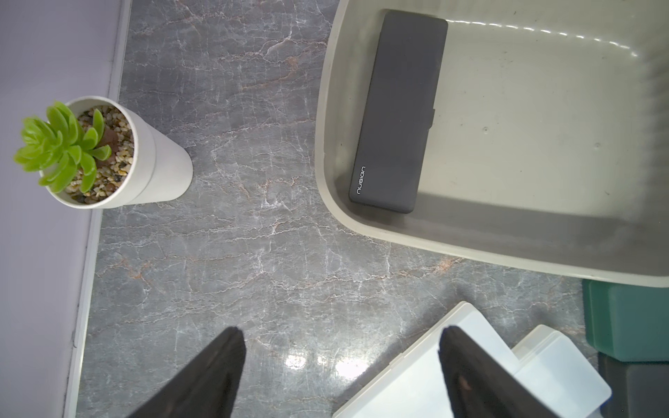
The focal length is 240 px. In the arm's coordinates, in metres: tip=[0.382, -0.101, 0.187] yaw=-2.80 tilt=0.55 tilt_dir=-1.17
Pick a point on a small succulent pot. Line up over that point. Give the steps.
Small succulent pot: at (159, 176)
Spot straight below the gripper: (343, 266)
Gap right in the image ≈ -0.179 m
Gap up in the image ≈ 0.089 m
Image right, in the arm's axes = (cos(yaw), sin(yaw)) = (cos(-2.80), sin(-2.80)) = (-0.942, -0.335)
Image up, in the arm's axes = (-sin(yaw), cos(yaw)) = (0.335, -0.942)
Move = gap right × image right + gap up × image up = -0.179 × (-0.942, -0.335) + 0.089 × (0.335, -0.942) = (0.198, -0.024) m
Goal = tip + move = (0.382, -0.101) + (0.198, -0.024) = (0.580, -0.125) m
Length of the move = √(0.198² + (-0.024)²) = 0.199 m
Lined up before the move (within 0.02 m)? 0.199 ≥ 0.02, so no
